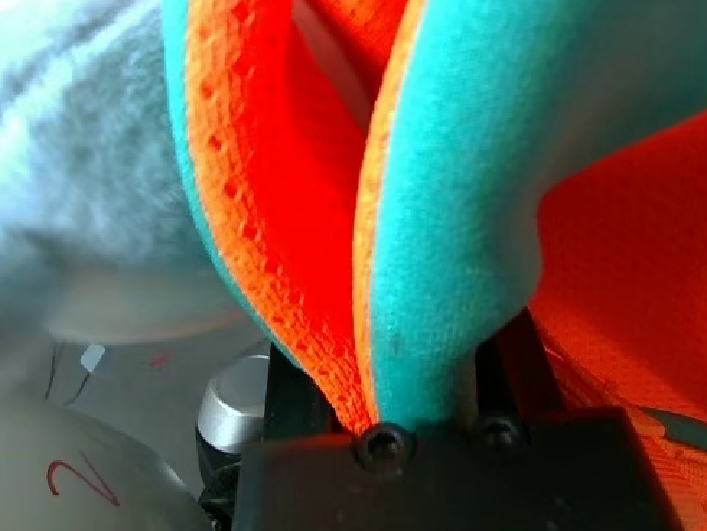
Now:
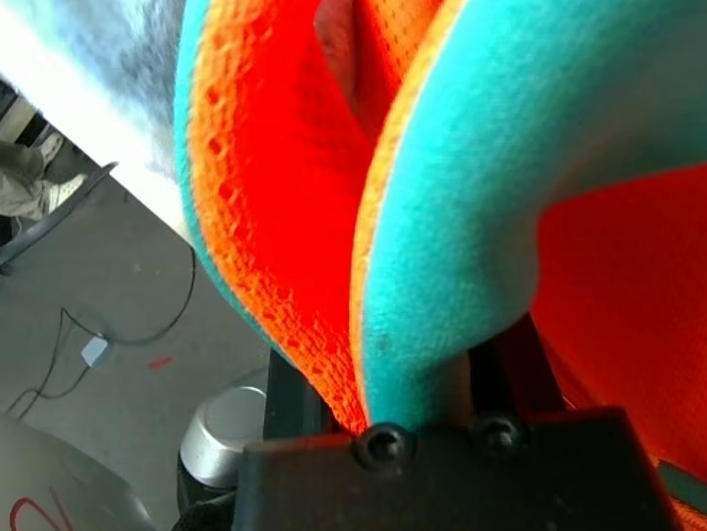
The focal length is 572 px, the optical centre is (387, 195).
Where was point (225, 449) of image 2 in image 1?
[242, 415]
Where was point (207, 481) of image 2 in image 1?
[226, 448]
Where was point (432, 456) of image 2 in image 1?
on the gripper
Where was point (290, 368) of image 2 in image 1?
on the gripper
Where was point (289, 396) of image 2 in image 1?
on the gripper
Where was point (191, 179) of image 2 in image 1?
moved
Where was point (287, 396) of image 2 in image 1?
on the gripper
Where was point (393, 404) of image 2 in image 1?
moved
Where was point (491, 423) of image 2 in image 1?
on the gripper
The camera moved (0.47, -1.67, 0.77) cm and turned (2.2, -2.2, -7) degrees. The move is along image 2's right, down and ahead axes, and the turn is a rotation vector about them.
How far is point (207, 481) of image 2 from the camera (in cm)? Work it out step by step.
Match in image 1: (226, 448)
Lens distortion: small
With the camera's turn undone = (226, 448) rotated by (-2.2, 2.2, 7) degrees = (216, 451)
Disparity in y = 451 - 481 = -30 px
Pixels from centre = 451 - 195 = 256 px
Depth = (focal length * move down - pixels from centre * move ahead) / disparity = (572 * (-1.67) - 256 * 0.77) / (-30) = (-955.24 - 197.12) / (-30) = -1152.36 / (-30) = 38.4 cm
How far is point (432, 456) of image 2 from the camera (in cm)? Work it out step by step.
Match in image 1: it moves with the camera, so can't triangulate
Depth: about 7.0 cm
